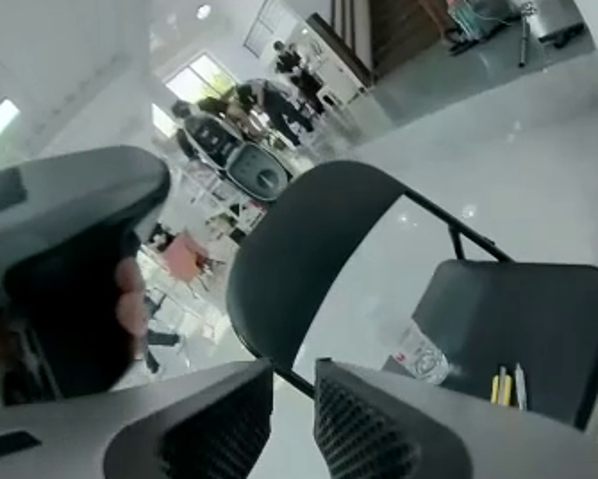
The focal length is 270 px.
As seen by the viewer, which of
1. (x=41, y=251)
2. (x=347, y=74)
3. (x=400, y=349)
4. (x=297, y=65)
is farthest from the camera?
(x=297, y=65)

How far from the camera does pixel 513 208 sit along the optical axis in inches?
40.08

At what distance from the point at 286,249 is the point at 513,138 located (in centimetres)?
152.2

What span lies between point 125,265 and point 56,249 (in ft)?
0.105

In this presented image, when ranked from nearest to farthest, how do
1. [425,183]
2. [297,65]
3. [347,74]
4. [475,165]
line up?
[475,165] → [425,183] → [347,74] → [297,65]

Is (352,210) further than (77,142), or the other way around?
(77,142)

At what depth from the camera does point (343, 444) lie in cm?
8.4

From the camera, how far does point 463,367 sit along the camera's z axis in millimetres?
422

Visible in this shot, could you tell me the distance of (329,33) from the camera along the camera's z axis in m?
3.240

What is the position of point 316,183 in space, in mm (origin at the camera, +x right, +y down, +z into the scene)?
(36, -112, 528)

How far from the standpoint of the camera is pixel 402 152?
1.952m

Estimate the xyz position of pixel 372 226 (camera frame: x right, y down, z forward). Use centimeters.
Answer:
(14.5, -2.6, 52.2)

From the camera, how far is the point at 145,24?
80.76 inches

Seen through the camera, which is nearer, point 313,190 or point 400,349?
point 400,349

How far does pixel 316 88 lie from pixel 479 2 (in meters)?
3.021

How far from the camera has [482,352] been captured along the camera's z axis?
1.349 feet

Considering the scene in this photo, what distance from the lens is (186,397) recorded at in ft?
0.234

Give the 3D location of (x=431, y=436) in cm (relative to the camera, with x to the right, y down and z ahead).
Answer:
(3.1, 4.7, 5.3)

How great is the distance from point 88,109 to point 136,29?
108.6 cm

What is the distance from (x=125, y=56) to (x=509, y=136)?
3.905m

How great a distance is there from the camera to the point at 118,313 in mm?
108

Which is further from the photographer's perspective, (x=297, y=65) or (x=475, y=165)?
(x=297, y=65)

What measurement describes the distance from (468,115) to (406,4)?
296.0 centimetres
